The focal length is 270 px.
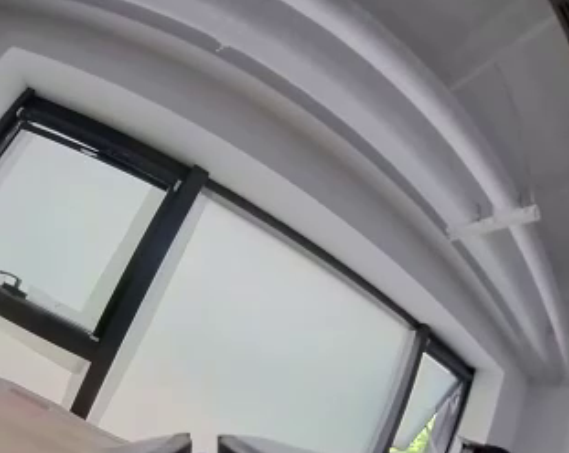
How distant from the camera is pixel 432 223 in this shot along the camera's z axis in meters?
1.430

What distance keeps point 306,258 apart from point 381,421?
1147 millimetres

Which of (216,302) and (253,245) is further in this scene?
(253,245)

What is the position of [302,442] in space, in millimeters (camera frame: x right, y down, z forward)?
(165, 1112, 1198)

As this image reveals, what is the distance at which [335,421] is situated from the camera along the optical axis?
52.75 inches

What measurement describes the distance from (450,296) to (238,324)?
1.264 metres

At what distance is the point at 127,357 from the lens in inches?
35.69

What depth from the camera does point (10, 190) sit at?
2.795 ft

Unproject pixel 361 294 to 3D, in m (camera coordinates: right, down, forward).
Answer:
(0.468, 0.390, 1.659)

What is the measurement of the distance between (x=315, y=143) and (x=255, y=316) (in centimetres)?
84.4

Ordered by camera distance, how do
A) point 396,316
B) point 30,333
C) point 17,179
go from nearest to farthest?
point 30,333, point 17,179, point 396,316

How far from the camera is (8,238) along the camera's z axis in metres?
0.796

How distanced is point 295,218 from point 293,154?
0.307 m

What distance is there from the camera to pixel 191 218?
4.107ft

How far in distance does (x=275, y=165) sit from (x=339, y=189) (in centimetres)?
32.1

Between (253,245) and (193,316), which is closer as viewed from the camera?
(193,316)

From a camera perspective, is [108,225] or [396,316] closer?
[108,225]

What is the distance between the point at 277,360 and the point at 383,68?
126.3 cm

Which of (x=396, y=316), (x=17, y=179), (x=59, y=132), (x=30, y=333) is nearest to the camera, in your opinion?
(x=30, y=333)

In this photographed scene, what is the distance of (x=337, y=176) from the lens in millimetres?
1312

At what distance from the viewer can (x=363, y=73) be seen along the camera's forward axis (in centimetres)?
94.7

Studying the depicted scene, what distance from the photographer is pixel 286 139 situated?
4.011ft

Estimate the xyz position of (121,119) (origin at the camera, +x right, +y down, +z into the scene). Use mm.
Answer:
(-672, -510, 1086)
